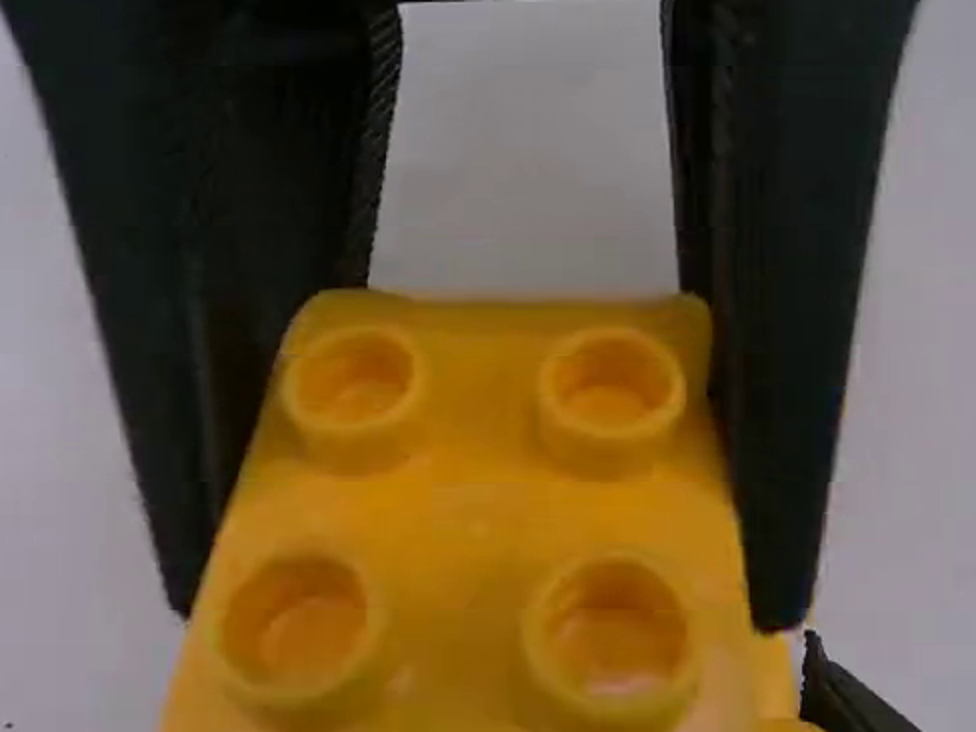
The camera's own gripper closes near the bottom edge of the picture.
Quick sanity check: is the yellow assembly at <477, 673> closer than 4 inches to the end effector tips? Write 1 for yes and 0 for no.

1

